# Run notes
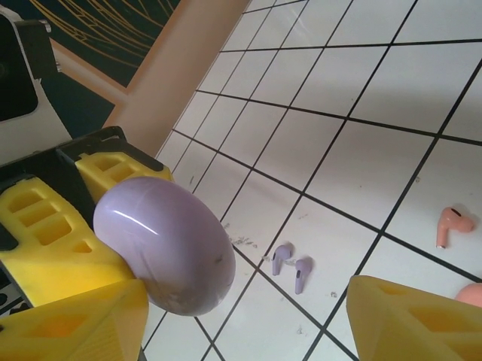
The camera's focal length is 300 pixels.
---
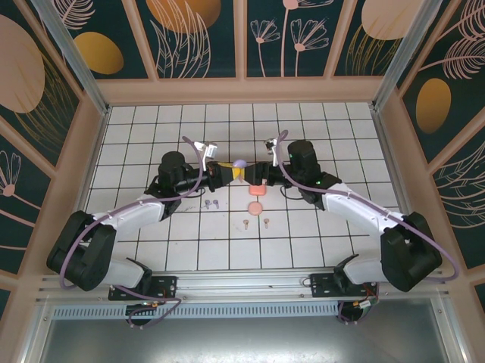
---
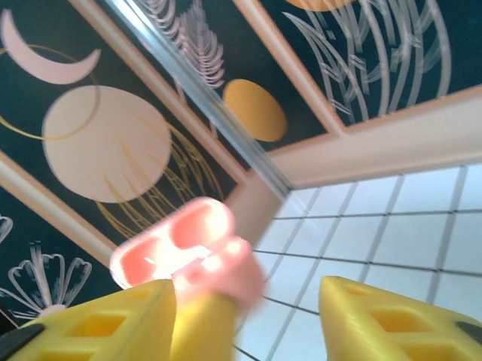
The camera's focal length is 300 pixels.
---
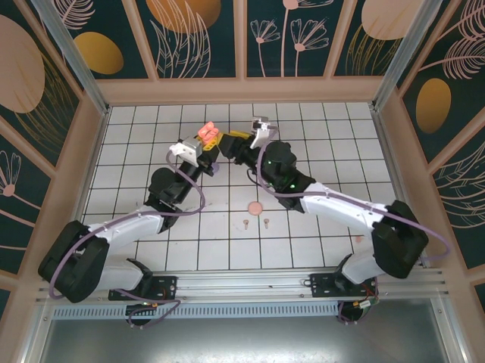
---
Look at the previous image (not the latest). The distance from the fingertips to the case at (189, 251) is 5 cm.
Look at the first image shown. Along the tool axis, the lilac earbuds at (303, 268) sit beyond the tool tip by 16 cm.
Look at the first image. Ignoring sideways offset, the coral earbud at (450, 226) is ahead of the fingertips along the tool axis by 12 cm.
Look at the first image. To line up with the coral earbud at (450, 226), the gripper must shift right.
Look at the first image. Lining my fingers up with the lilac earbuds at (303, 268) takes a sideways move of 6 cm to the right.
